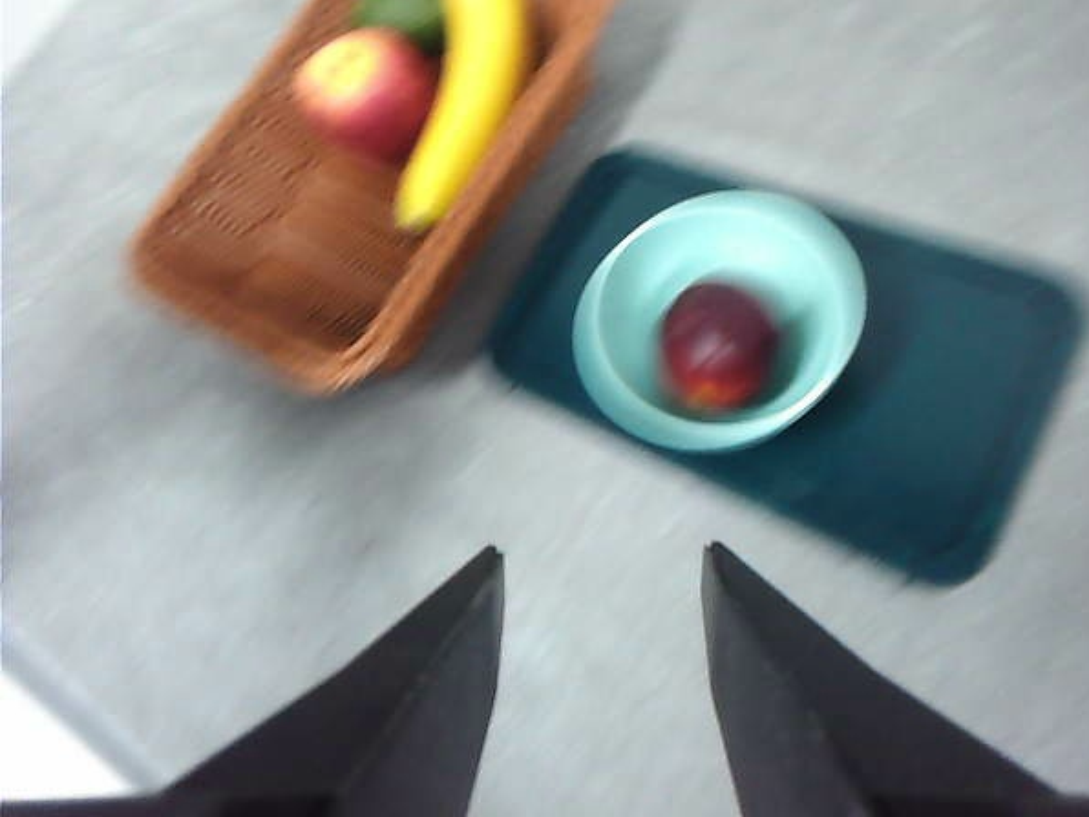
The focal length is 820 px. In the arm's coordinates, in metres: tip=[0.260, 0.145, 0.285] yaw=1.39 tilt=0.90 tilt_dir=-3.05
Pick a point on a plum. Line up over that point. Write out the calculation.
Plum: pixel (715, 344)
Going straight down, the gripper lands at: (793, 730)
Gap right in the image ≈ -0.011 m
Gap up in the image ≈ 0.148 m
Image right, in the arm's axes = (cos(yaw), sin(yaw)) = (cos(1.39), sin(1.39)) = (0.180, 0.984)
Image up, in the arm's axes = (-sin(yaw), cos(yaw)) = (-0.984, 0.180)
Move = gap right × image right + gap up × image up = -0.011 × (0.180, 0.984) + 0.148 × (-0.984, 0.180) = (-0.148, 0.016) m
New position = tip + move = (0.260, 0.145) + (-0.148, 0.016) = (0.112, 0.161) m
Length of the move = √((-0.148)² + 0.016²) = 0.149 m
Lined up already (within 0.02 m)? 0.149 ≥ 0.02, so no
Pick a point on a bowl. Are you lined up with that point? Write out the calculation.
Bowl: pixel (804, 251)
Going straight down, the gripper lands at: (793, 730)
Gap right in the image ≈ 0.031 m
Gap up in the image ≈ 0.199 m
Image right, in the arm's axes = (cos(yaw), sin(yaw)) = (cos(1.39), sin(1.39)) = (0.180, 0.984)
Image up, in the arm's axes = (-sin(yaw), cos(yaw)) = (-0.984, 0.180)
Move = gap right × image right + gap up × image up = 0.031 × (0.180, 0.984) + 0.199 × (-0.984, 0.180) = (-0.190, 0.066) m
New position = tip + move = (0.260, 0.145) + (-0.190, 0.066) = (0.070, 0.211) m
Length of the move = √((-0.190)² + 0.066²) = 0.201 m
Lined up (within 0.02 m)? 0.201 ≥ 0.02, so no
